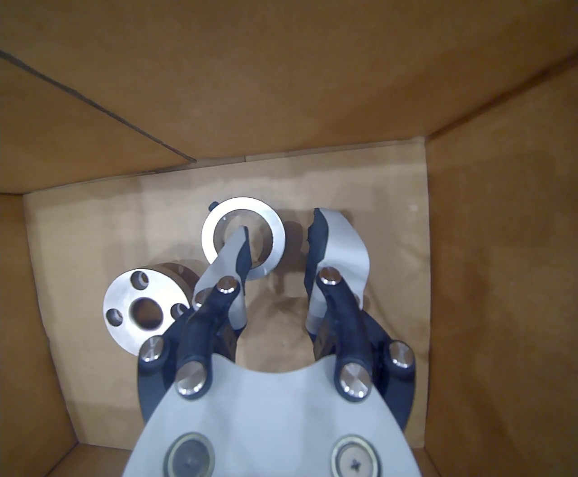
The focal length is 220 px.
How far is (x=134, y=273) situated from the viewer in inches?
5.17

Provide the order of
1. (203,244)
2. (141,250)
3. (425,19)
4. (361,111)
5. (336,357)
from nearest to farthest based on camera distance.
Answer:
(425,19) → (336,357) → (361,111) → (203,244) → (141,250)

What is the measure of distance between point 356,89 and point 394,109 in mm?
28

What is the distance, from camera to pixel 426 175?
4.90 inches

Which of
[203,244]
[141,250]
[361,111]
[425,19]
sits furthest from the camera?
[141,250]

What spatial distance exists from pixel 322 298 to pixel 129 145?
0.107 m

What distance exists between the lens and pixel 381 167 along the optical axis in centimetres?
12.7

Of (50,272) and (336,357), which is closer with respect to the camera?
(336,357)

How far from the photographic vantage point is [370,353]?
0.202 ft

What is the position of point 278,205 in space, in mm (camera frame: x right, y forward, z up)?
(0, 134, 14)

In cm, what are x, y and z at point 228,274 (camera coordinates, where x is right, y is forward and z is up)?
(-2.1, 9.1, -1.9)

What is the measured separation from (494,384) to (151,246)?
20.1cm

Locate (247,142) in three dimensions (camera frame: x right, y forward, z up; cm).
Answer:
(-1.6, 11.2, 4.4)

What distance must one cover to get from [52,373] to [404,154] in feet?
1.031

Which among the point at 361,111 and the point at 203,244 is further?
the point at 203,244

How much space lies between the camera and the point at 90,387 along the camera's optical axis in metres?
0.160

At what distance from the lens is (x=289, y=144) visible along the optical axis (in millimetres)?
118

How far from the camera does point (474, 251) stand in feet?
0.302

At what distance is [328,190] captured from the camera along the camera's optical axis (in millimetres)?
130

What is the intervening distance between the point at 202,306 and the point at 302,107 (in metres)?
0.082

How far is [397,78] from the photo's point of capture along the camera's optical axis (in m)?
0.063

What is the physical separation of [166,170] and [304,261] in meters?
0.107
